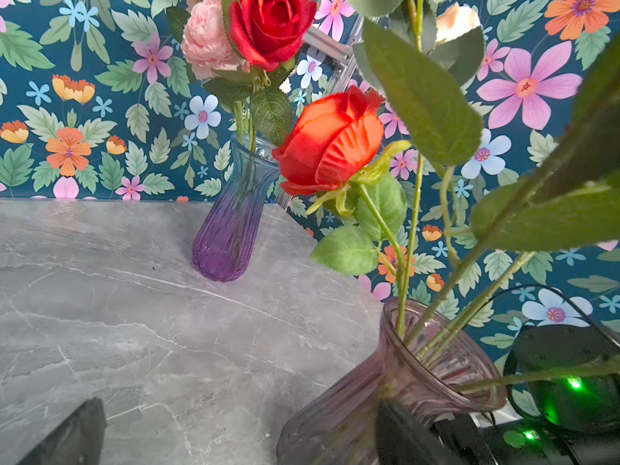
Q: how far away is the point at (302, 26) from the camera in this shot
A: 0.206 meters
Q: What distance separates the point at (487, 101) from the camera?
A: 0.686 meters
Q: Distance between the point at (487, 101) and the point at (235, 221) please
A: 0.539 meters
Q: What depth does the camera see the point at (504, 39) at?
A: 0.667 meters
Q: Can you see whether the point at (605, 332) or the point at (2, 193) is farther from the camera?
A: The point at (2, 193)
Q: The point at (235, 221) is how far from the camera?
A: 0.479 meters
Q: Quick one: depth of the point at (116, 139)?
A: 0.519 meters
